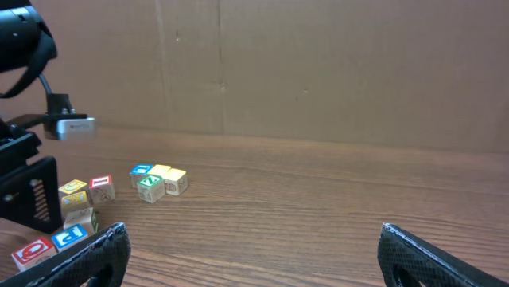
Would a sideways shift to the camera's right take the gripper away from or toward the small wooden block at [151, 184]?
away from
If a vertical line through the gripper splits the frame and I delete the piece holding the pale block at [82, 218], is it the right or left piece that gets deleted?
left
